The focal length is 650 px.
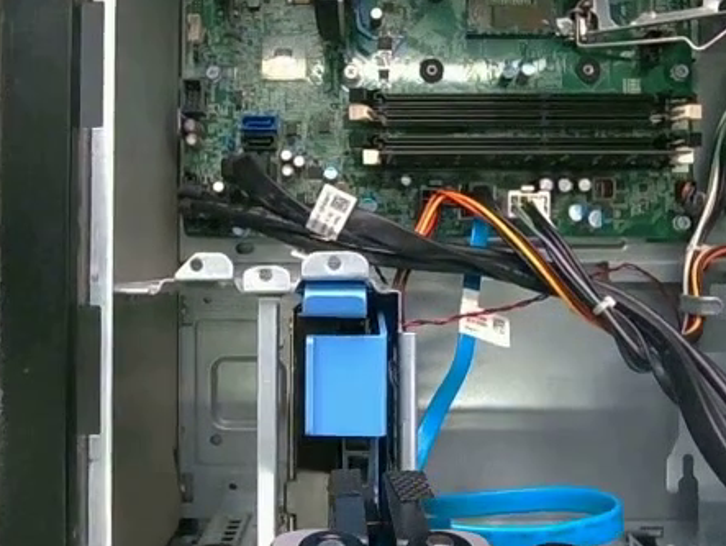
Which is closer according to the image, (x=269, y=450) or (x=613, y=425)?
(x=269, y=450)

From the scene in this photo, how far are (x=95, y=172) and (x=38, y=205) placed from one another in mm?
16

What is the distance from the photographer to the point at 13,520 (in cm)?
15.2

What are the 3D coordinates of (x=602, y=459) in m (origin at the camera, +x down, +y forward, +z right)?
(0.093, 0.331, 0.119)

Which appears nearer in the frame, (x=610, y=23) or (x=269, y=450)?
(x=269, y=450)

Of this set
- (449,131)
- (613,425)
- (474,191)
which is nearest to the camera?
(474,191)

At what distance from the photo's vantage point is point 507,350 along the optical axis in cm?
33.0

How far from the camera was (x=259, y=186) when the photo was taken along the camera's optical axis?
0.25m

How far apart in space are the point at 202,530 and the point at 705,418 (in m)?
0.23

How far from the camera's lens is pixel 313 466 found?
17.5 centimetres

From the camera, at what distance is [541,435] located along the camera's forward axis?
0.33 meters

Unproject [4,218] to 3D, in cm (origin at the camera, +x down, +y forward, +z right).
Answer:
(-1.3, 15.1, -8.6)

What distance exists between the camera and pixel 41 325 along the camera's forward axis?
0.15 metres

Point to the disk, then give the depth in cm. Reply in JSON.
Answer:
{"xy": [346, 361], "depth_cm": 17.0}

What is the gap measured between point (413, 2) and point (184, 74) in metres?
0.12

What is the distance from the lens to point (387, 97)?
11.90 inches

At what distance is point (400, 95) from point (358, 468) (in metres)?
0.19

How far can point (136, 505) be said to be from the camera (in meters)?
0.25
